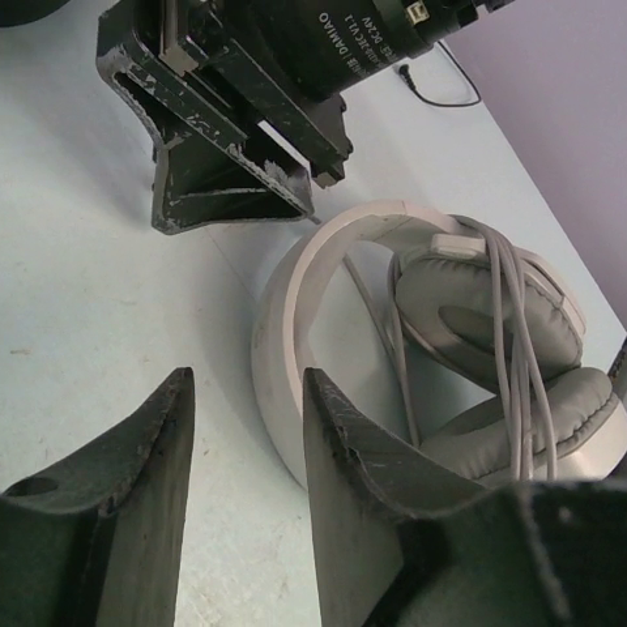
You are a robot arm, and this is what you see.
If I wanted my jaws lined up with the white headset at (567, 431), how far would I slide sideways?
right: 145 millimetres

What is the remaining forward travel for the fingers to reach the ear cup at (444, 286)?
125 millimetres

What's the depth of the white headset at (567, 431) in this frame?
257 millimetres

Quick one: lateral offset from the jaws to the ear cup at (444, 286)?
right: 105 millimetres

